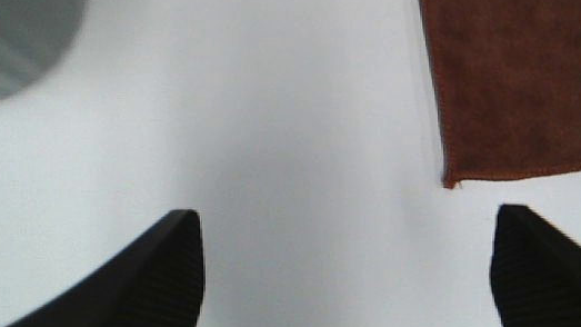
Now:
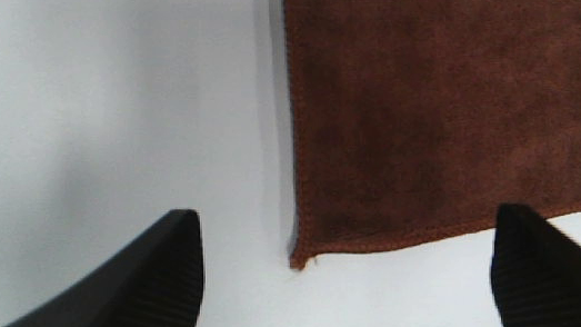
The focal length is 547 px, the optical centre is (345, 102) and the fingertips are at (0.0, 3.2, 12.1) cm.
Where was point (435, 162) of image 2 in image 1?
[538, 120]
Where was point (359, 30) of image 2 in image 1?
[473, 34]
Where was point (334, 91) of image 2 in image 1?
[461, 73]
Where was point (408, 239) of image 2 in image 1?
[525, 173]
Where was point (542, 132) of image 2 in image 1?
out of view
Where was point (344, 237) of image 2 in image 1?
[479, 169]
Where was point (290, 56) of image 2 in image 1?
[430, 51]
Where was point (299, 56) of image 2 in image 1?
[436, 51]
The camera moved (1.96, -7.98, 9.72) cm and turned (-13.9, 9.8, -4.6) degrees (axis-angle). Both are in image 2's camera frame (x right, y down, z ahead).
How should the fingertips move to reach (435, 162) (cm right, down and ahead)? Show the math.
Same point in image 1: (538, 120)
Lens distortion: small
Without the rotation = (538, 120) rotated by (13.9, -9.8, 4.6) degrees = (443, -1)
Shift in y = -1 - 162 = -163 px
Pixels from centre = -1 - 102 = -103 px
Depth = (focal length × move down - pixels from centre × move ahead) / shift = (547 × (-7.98) - (-103) × 9.72) / (-163) = (-4365.06 - (-1001.16)) / (-163) = -3363.9 / (-163) = 20.6 cm
Right of the camera = (x - centre x) × depth / focal length = (435 - 345) × 20.6 / 547 = 3.4 cm
Down from the camera = (y - centre y) × depth / focal length = (162 - 102) × 20.6 / 547 = 2.3 cm
From the fingertips = (right, down, depth) - fingertips = (3.4, 2.3, 20.6) - (0.0, 3.2, 12.1) = (3.4, -0.9, 8.5) cm
If I closed now, would that point be between the fingertips? no
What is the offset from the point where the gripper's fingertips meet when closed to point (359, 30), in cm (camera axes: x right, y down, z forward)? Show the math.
Same point in image 1: (473, 34)
Lens distortion: small
Without the rotation = (473, 34) rotated by (13.9, -9.8, 4.6) degrees = (392, -97)
Shift in y = -97 - 30 = -127 px
Pixels from centre = -97 - 102 = -199 px
Depth = (focal length × move down - pixels from centre × move ahead) / shift = (547 × (-7.98) - (-199) × 9.72) / (-127) = (-4365.06 - (-1934.28)) / (-127) = -2430.78 / (-127) = 19.1 cm
Right of the camera = (x - centre x) × depth / focal length = (359 - 345) × 19.1 / 547 = 0.5 cm
Down from the camera = (y - centre y) × depth / focal length = (30 - 102) × 19.1 / 547 = -2.5 cm
From the fingertips = (right, down, depth) - fingertips = (0.5, -2.5, 19.1) - (0.0, 3.2, 12.1) = (0.5, -5.7, 7.0) cm
If I closed now, would that point be between the fingertips? no
